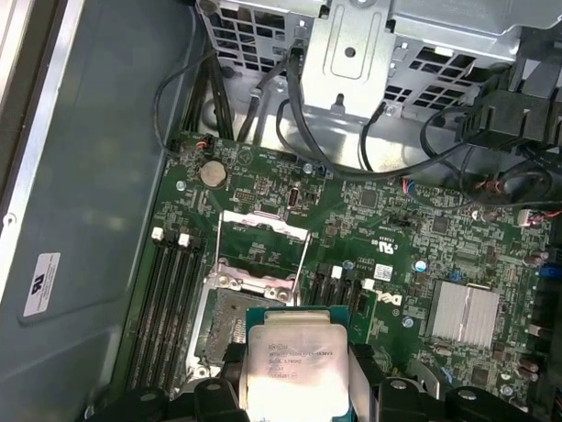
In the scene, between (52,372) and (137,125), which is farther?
(137,125)

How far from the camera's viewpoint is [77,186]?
0.178 meters

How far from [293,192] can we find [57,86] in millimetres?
175

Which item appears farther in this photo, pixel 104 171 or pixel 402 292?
pixel 402 292

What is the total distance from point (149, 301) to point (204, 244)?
0.060 meters

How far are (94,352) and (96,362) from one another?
0.015m

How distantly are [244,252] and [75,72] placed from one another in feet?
0.555

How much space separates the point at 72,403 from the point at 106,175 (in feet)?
0.510

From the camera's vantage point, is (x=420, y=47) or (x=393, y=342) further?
(x=393, y=342)

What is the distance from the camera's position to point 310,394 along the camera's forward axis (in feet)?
0.497

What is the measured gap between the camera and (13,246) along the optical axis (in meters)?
0.135

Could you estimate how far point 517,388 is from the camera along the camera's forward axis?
271 millimetres

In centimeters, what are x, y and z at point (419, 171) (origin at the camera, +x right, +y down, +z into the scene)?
(10.3, -3.0, 27.3)

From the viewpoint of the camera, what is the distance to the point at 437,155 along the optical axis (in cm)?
26.9

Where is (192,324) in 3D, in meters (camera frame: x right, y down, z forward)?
(-0.068, 0.087, 0.276)

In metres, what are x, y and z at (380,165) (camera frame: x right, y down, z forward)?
(0.081, -0.037, 0.299)

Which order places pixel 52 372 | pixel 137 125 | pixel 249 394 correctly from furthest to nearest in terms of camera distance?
pixel 137 125 → pixel 52 372 → pixel 249 394

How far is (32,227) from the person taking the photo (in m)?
0.152

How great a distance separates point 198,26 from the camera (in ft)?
0.951

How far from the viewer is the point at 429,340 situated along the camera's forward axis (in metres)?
0.274

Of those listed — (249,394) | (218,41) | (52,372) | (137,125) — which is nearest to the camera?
(249,394)

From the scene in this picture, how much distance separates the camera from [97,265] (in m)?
0.221

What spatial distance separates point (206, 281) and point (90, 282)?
8.4cm
